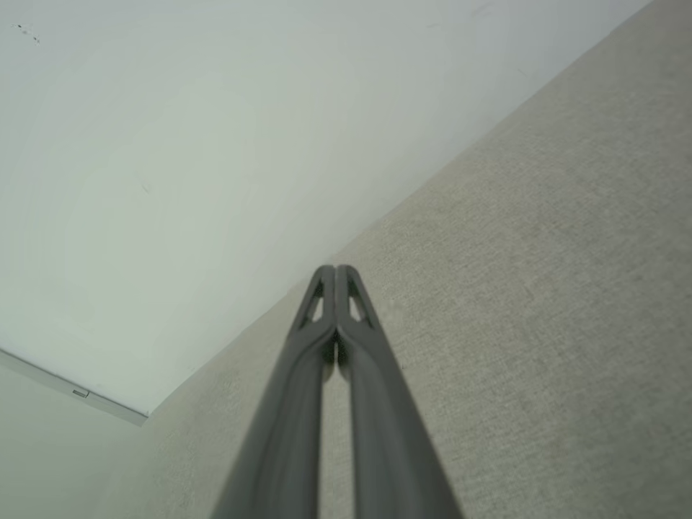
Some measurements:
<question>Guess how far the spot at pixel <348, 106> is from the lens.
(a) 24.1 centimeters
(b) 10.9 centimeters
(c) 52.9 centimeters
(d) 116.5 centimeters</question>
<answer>c</answer>
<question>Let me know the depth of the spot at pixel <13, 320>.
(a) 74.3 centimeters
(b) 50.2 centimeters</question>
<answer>a</answer>
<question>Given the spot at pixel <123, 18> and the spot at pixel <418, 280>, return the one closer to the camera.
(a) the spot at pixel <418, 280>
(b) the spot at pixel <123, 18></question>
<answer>a</answer>
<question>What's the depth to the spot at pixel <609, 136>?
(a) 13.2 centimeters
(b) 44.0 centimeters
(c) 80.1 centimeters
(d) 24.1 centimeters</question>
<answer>d</answer>
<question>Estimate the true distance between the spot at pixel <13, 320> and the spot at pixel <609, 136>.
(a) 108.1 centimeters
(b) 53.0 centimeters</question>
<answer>a</answer>
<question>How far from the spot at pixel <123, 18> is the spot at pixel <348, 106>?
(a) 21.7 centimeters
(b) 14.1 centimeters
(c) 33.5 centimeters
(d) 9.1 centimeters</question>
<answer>c</answer>
